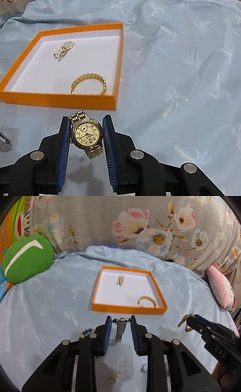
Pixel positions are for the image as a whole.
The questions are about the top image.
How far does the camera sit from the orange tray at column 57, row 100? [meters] Close to 0.239 meters.
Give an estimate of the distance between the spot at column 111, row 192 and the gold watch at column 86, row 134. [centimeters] About 9.7 centimeters apart.
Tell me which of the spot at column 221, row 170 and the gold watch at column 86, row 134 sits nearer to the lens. The gold watch at column 86, row 134 sits closer.
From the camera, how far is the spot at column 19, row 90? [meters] Approximately 0.287 meters.
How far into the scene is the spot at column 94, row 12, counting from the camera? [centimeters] Depth: 40.0 centimeters.
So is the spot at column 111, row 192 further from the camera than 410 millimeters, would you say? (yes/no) no
